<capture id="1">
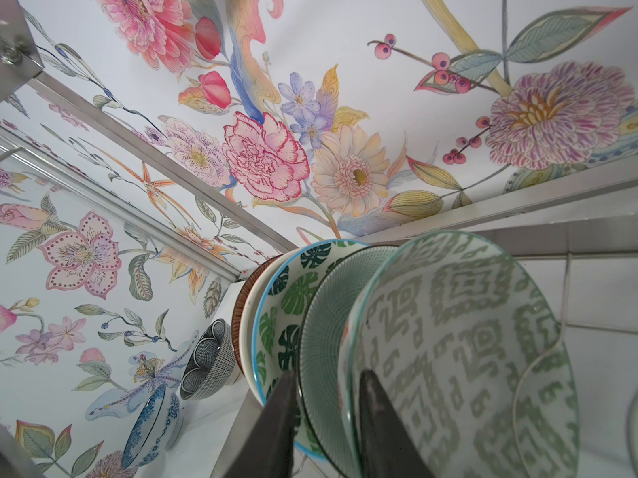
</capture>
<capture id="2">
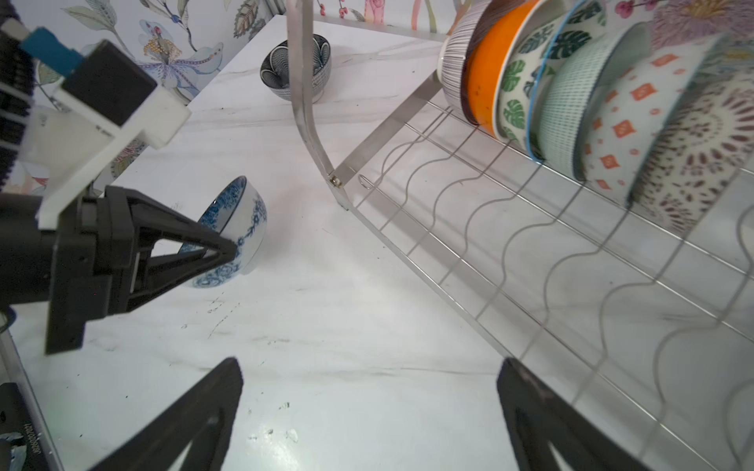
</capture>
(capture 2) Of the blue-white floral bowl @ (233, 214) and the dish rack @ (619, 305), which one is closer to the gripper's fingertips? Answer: the blue-white floral bowl
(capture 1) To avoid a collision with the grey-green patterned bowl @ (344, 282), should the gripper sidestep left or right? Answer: left
